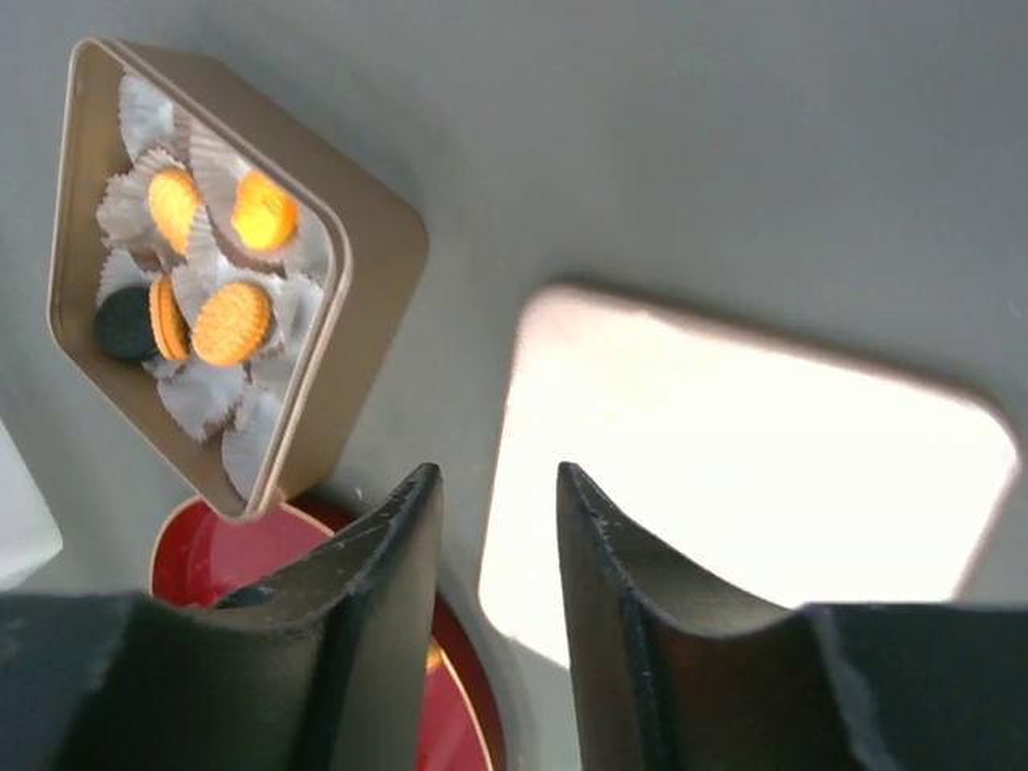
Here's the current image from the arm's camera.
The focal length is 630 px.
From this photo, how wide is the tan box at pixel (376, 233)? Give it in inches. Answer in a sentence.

Width-wise, the tan box at pixel (376, 233) comes in at 7.8 in.

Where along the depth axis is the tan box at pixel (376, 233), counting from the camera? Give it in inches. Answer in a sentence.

The tan box at pixel (376, 233) has a depth from the camera of 10.4 in.

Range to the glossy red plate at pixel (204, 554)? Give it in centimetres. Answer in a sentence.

Along the camera's viewing axis, the glossy red plate at pixel (204, 554) is 45.5 cm out.

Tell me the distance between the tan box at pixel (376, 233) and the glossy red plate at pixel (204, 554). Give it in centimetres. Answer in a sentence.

The segment joining the tan box at pixel (376, 233) and the glossy red plate at pixel (204, 554) has a length of 31.5 cm.

